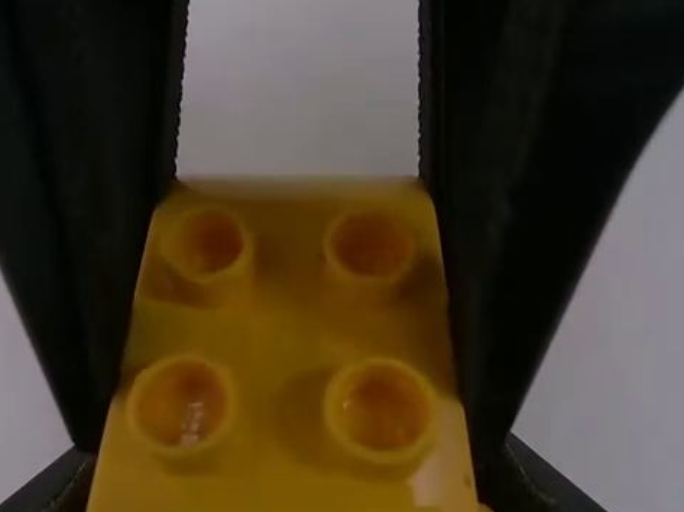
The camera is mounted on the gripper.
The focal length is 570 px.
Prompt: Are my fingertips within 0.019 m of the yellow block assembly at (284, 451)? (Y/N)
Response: N

